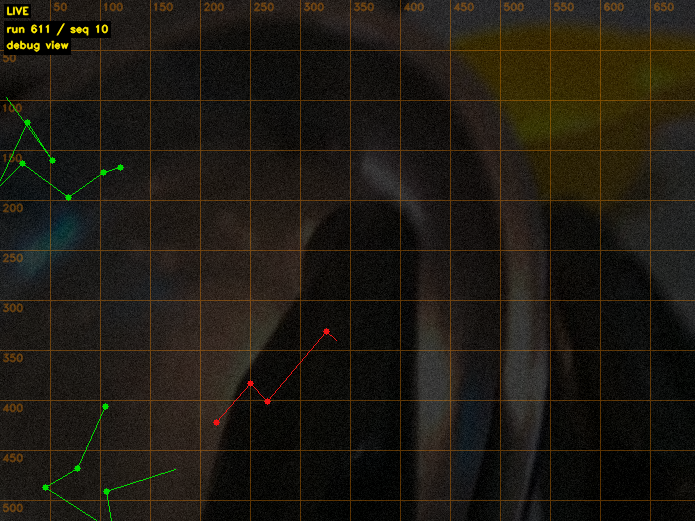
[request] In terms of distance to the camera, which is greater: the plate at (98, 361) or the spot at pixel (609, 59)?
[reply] the spot at pixel (609, 59)
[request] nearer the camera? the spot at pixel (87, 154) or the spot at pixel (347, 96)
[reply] the spot at pixel (347, 96)
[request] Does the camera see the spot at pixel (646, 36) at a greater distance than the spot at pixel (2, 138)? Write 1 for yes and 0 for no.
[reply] 1
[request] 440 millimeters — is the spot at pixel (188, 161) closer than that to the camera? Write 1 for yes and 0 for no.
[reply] 1
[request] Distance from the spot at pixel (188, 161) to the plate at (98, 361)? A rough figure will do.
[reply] ~51 millimeters
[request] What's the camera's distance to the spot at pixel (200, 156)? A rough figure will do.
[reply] ~178 millimeters
